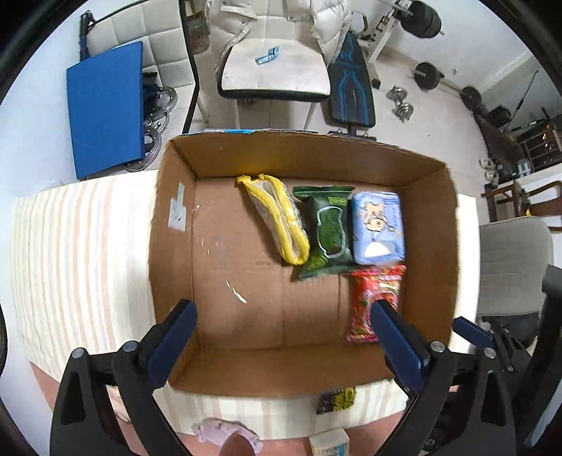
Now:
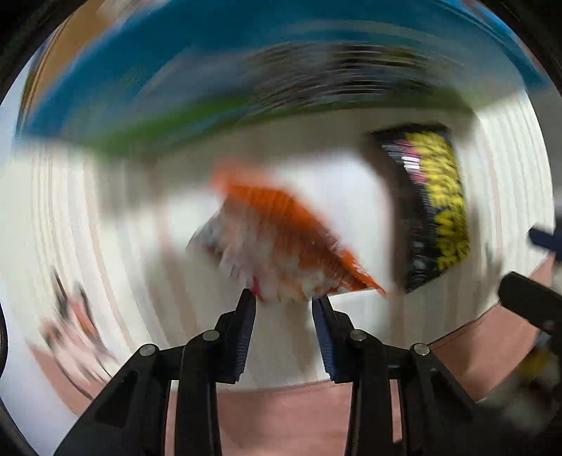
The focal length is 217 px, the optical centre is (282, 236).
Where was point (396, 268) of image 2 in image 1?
[315, 408]
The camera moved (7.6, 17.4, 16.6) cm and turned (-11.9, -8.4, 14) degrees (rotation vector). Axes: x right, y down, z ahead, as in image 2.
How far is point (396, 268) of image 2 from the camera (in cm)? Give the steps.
Match in image 1: (315, 408)
Lens distortion: too large to triangulate
Depth ~ 13.6 cm
